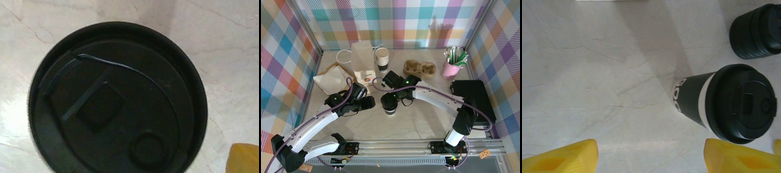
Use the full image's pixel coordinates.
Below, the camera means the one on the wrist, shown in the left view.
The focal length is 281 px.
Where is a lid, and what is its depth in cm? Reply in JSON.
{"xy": [118, 108], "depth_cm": 12.6}
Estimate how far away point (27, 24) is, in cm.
26.1
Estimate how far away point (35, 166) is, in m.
0.27
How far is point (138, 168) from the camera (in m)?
0.13
